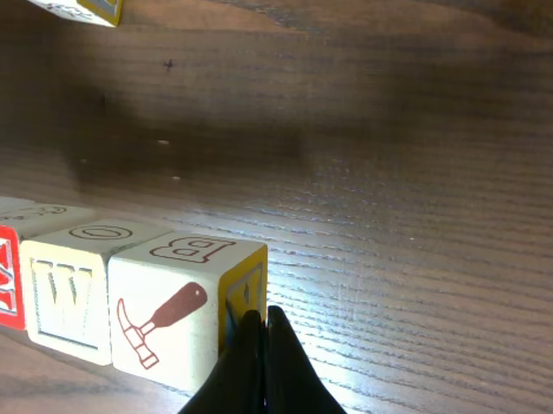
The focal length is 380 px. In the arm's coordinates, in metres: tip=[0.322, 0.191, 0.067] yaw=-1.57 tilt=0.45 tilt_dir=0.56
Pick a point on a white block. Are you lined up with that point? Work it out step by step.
White block: pixel (183, 276)
Where the gripper would land: (295, 270)
Error right in the image: about -0.012 m
Error up in the image: about 0.018 m
Image right, in the arm's axes = (cos(yaw), sin(yaw)) = (cos(-1.57), sin(-1.57)) = (0.001, -1.000)
Image up, in the arm's axes = (-sin(yaw), cos(yaw)) = (1.000, 0.001)
Move = error right * image right + error up * image up = -0.012 * (0.001, -1.000) + 0.018 * (1.000, 0.001) = (0.018, 0.012) m
New position = tip + move = (0.322, 0.191) + (0.018, 0.012) = (0.340, 0.203) m
Length of the move = sqrt(0.018^2 + 0.012^2) = 0.022 m
Lined up (within 0.02 m)? 0.022 >= 0.02, so no
